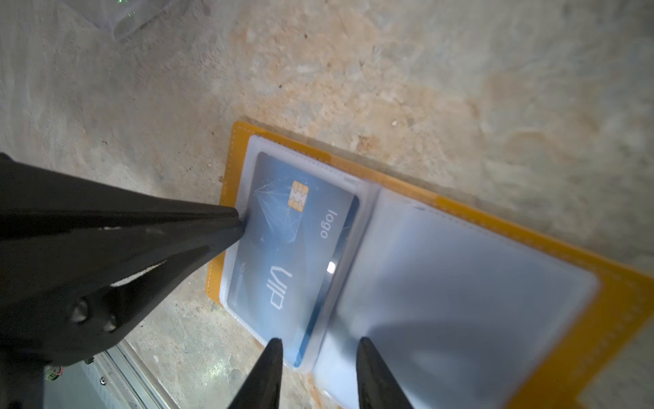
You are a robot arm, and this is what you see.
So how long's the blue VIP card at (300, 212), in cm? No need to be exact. 8cm
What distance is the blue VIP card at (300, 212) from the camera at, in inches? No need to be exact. 4in
